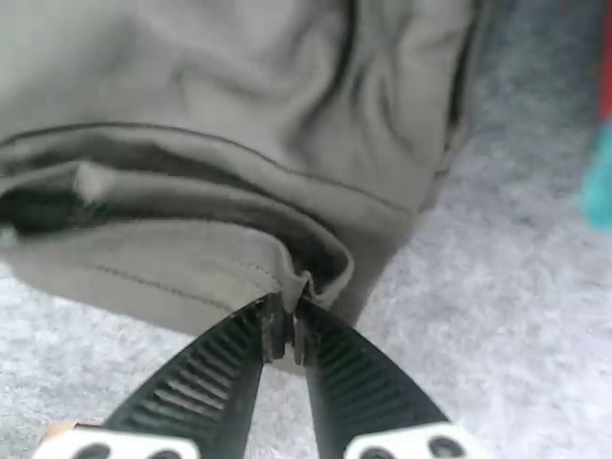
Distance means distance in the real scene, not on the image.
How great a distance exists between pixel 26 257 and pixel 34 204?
0.059 feet

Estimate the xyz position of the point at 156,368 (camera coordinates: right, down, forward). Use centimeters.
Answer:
(-6.3, 5.5, 17.1)

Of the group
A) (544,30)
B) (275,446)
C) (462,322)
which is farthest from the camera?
(275,446)

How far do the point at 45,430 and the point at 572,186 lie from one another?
0.764ft

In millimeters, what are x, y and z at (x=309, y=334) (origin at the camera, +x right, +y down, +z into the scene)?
(-2, 28, 116)

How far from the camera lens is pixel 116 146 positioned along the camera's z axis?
4.88 inches

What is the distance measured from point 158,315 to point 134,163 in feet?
0.175

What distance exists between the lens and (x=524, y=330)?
15.3 centimetres

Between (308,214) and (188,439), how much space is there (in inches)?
2.74

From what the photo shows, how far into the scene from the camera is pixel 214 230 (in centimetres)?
13.1

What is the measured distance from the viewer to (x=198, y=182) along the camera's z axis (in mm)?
126

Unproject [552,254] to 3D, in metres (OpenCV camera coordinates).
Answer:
(0.076, 0.008, 0.138)

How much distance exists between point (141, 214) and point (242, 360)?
2.34 inches

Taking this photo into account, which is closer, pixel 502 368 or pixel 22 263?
pixel 22 263

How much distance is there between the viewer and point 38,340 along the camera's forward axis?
0.548ft

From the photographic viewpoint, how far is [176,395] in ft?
0.283

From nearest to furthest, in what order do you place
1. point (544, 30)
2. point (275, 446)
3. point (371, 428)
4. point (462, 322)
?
point (371, 428) < point (544, 30) < point (462, 322) < point (275, 446)

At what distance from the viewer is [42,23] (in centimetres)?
10.8

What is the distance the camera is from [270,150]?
0.120 m

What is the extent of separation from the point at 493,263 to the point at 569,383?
0.067m

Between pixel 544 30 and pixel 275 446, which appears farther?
pixel 275 446

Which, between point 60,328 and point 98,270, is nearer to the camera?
point 98,270

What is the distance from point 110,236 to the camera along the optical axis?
0.439 ft
